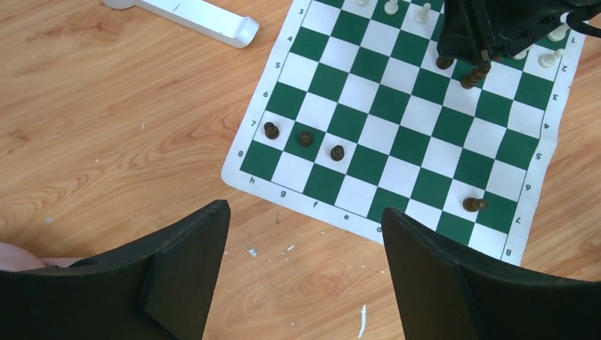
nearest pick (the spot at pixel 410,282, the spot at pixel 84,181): The spot at pixel 410,282.
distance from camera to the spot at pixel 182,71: 36.0 centimetres.
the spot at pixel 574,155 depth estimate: 33.7 centimetres.
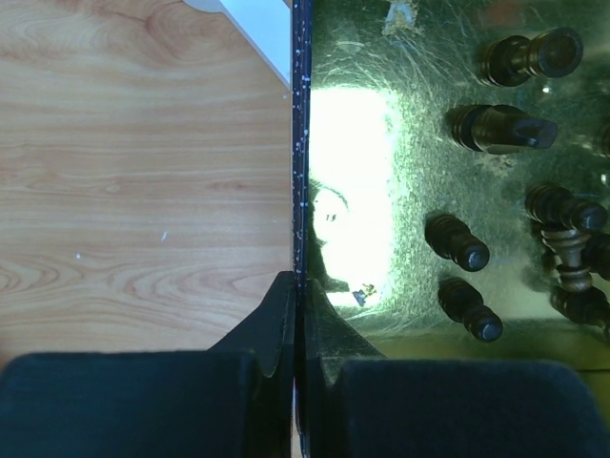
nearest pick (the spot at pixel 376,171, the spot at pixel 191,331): The spot at pixel 376,171.
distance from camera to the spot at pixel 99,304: 29.3 centimetres.
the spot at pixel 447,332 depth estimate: 15.9 centimetres.
